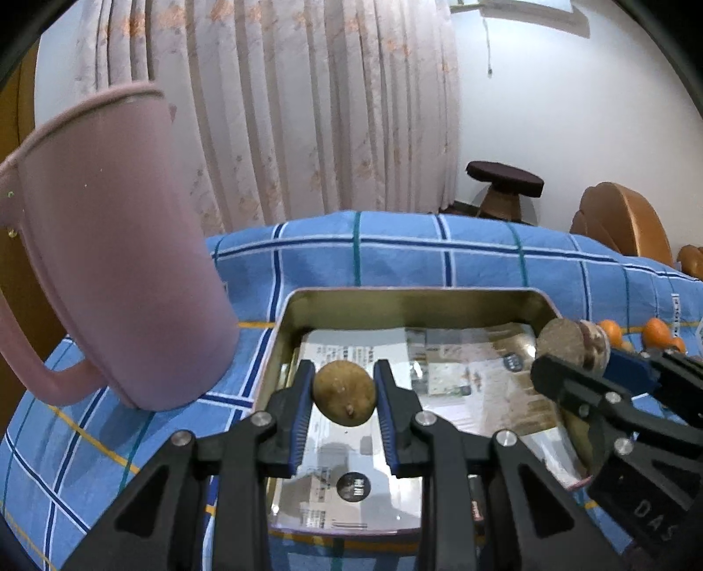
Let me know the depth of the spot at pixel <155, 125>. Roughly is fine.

Depth: 102 mm.

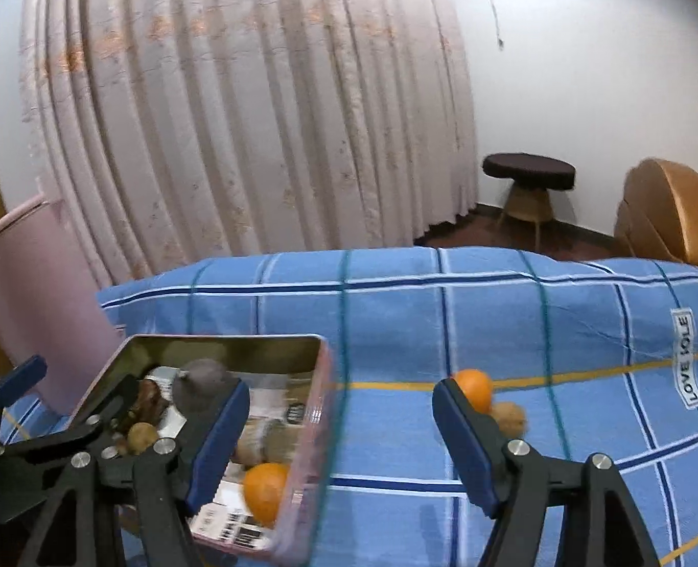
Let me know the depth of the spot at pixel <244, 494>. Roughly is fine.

Depth: 134 mm.

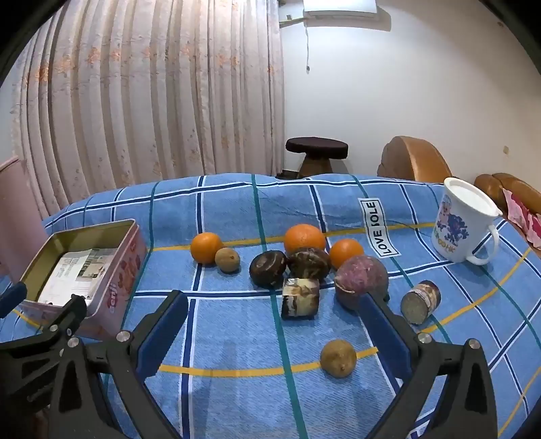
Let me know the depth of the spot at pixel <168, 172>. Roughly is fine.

Depth: 1120 mm.

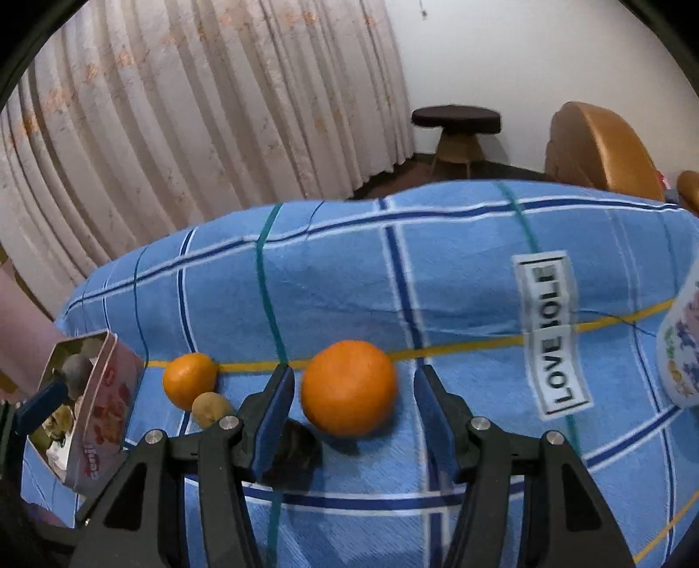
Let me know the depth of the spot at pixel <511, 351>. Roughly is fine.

Depth: 124 mm.

